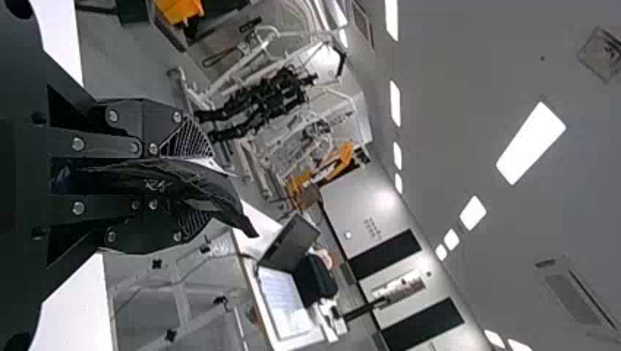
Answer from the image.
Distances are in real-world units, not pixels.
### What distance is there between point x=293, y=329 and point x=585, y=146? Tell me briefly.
Straight-line distance, point x=293, y=329 to point x=585, y=146: 246 centimetres.

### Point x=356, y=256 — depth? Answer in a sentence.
Point x=356, y=256 has a depth from the camera of 916 centimetres.

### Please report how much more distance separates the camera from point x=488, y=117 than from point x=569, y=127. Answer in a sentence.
Relative to the camera, point x=488, y=117 is deeper than point x=569, y=127 by 99 centimetres.

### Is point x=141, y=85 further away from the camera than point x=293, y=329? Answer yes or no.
yes

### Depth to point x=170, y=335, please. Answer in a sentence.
The camera is separated from point x=170, y=335 by 108 centimetres.

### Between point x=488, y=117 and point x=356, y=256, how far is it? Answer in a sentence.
In the real scene, point x=356, y=256 and point x=488, y=117 are separated by 658 centimetres, point to point.

